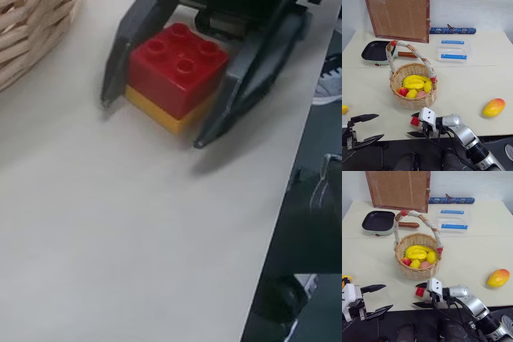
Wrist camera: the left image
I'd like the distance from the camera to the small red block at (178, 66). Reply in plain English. Estimated at 0.215 meters.
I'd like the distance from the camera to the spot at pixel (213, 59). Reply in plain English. Estimated at 0.220 meters.
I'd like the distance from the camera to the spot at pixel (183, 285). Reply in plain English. Estimated at 0.187 meters.
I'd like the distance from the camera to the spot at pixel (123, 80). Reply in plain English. Estimated at 0.228 meters.
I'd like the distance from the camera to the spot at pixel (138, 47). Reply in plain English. Estimated at 0.224 meters.
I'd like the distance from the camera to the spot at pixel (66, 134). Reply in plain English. Estimated at 0.214 meters.
